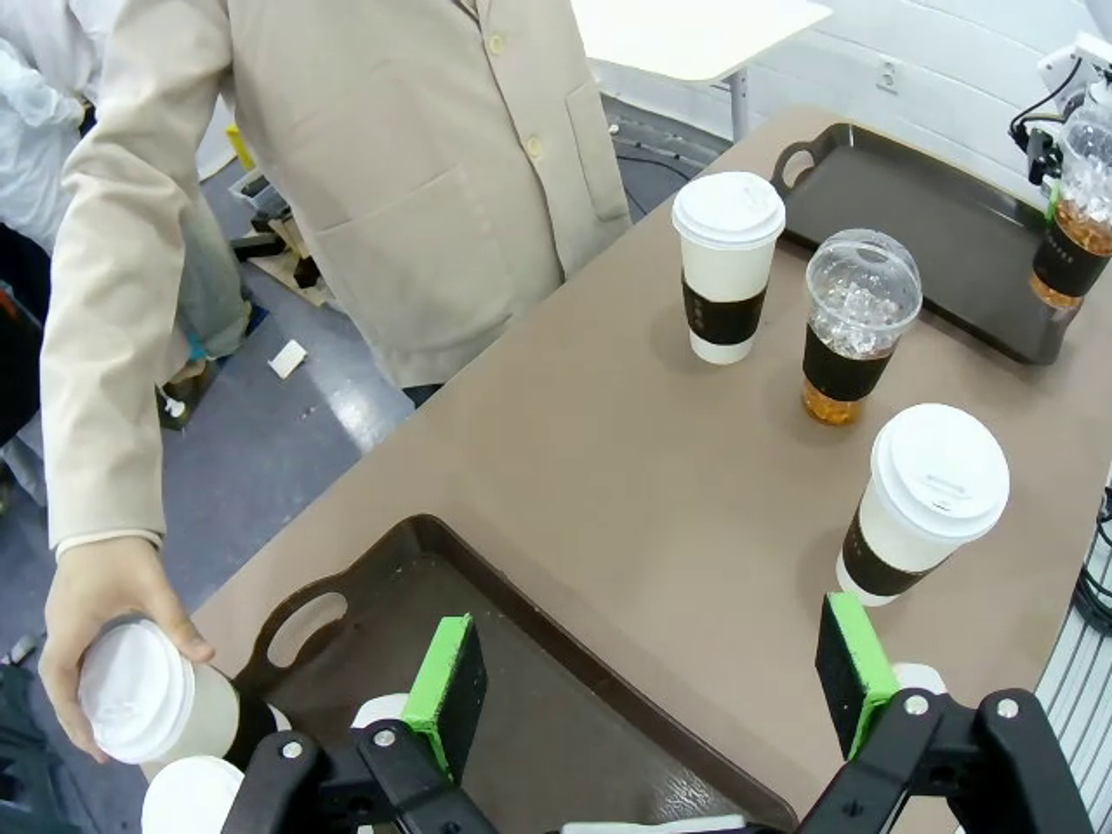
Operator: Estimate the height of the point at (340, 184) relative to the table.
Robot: 0.193 meters
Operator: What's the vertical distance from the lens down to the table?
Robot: 0.464 meters
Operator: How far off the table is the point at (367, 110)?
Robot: 0.251 meters
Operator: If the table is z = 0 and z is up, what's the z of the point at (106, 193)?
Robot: 0.319 meters
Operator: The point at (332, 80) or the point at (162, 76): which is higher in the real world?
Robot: The point at (162, 76)
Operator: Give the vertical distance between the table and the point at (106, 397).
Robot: 0.248 meters
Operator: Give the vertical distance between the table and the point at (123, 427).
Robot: 0.231 meters
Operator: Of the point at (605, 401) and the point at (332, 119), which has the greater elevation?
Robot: The point at (332, 119)
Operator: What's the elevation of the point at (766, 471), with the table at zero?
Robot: 0.000 meters
